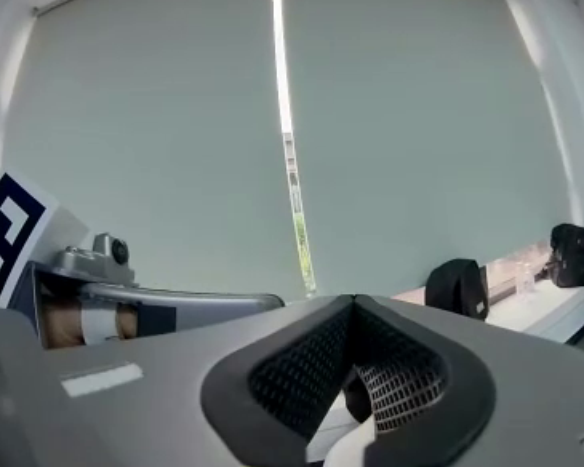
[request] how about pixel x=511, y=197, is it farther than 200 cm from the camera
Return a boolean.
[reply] false
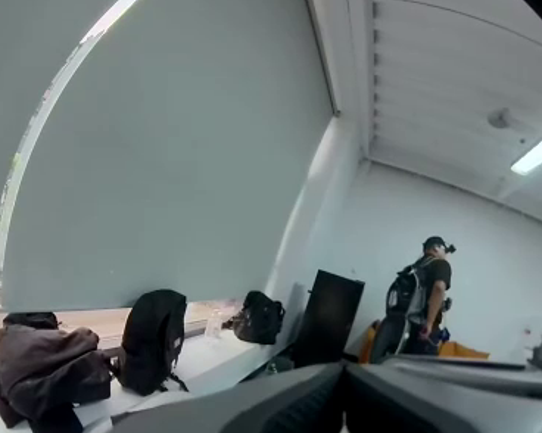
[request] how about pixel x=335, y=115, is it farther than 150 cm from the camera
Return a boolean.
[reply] true
